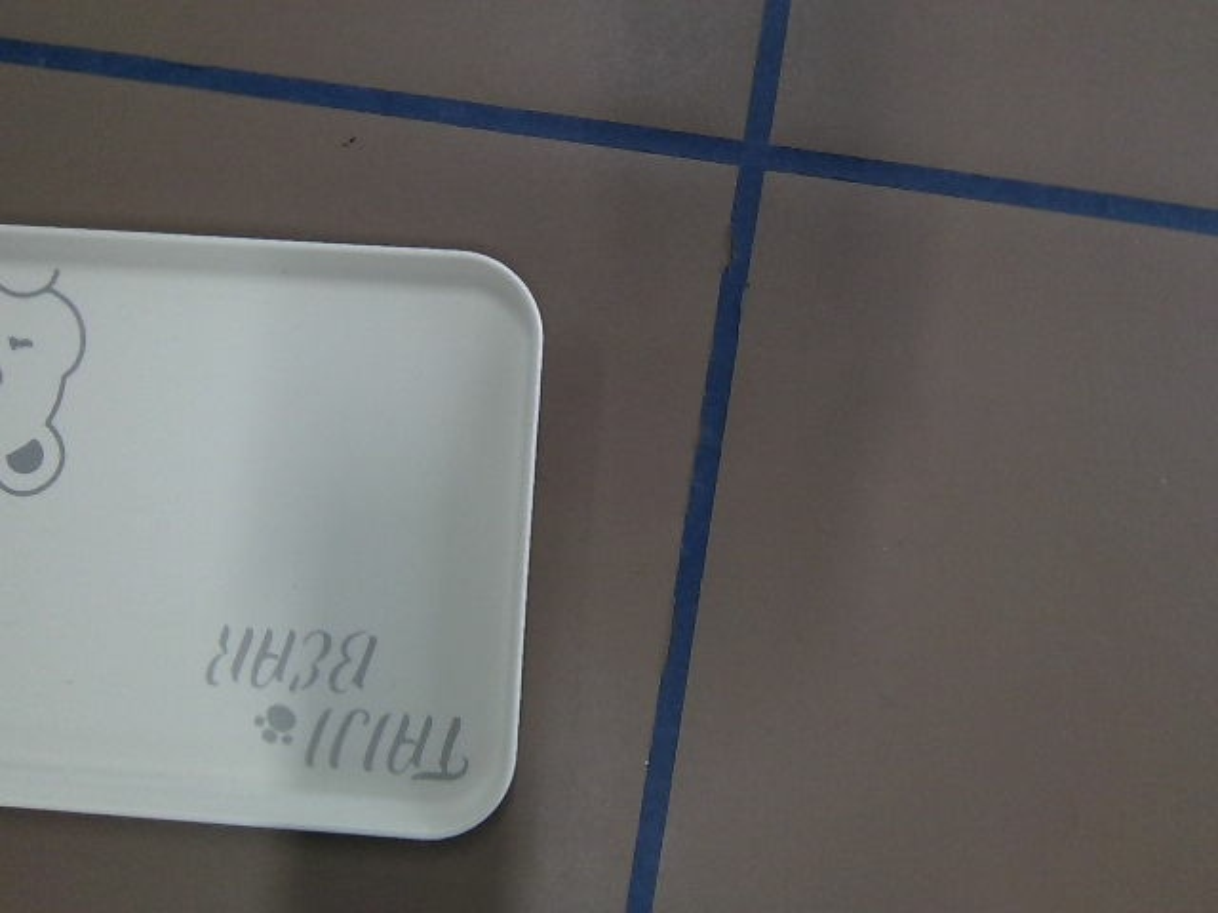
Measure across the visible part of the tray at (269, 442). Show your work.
Actual span ≈ 22.7 cm
Opposite edges: (240, 824), (273, 243)
Span in pixels = √((273 - 240)² + (824 - 243)²) = 582 px
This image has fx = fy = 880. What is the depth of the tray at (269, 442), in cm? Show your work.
Depth = focal length × actual span / span in pixels = 880 × 22.7 / 582 = 34.3 cm
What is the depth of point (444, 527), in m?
0.345
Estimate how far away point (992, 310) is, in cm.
34.6
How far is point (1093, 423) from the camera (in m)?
0.345
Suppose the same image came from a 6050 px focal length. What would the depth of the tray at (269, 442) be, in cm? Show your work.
Depth = focal length × actual span / span in pixels = 6050 × 22.7 / 582 = 236.0 cm
